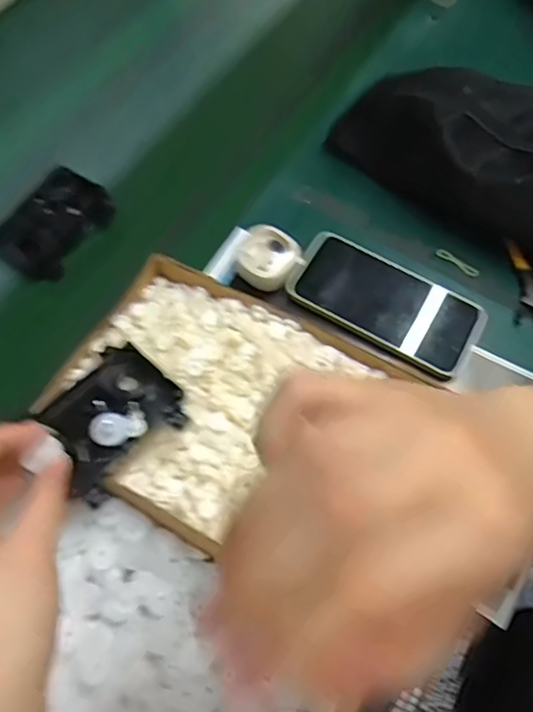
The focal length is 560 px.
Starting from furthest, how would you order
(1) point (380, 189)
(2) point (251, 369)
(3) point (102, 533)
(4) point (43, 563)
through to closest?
(1) point (380, 189)
(2) point (251, 369)
(3) point (102, 533)
(4) point (43, 563)

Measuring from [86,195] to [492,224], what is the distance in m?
0.36

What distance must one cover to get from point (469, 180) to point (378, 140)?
0.328ft

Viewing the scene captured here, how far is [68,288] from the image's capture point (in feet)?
2.49

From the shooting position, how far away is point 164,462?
40.4 centimetres

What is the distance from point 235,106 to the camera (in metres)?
0.57

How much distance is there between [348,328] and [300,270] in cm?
6.8

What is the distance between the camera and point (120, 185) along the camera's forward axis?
2.237ft

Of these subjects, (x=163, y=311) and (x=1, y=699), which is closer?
(x=1, y=699)

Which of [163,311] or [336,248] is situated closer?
[163,311]

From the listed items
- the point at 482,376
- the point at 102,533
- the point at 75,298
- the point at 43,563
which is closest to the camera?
the point at 43,563

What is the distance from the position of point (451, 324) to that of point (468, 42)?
408 millimetres

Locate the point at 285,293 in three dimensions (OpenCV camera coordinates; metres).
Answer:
(0.016, -0.053, 0.483)

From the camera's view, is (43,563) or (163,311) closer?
(43,563)

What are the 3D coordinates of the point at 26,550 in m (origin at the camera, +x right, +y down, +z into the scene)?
(-0.112, 0.091, 0.263)

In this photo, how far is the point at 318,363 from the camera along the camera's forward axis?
0.42 metres

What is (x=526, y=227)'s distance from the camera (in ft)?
1.56

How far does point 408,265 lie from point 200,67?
772 millimetres

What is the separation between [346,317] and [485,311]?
123 mm

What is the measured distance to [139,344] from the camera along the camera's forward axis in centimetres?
41.5

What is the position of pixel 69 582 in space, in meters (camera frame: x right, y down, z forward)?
(-0.126, 0.145, 0.361)

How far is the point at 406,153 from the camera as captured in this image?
19.99 inches

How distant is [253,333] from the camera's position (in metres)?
0.42
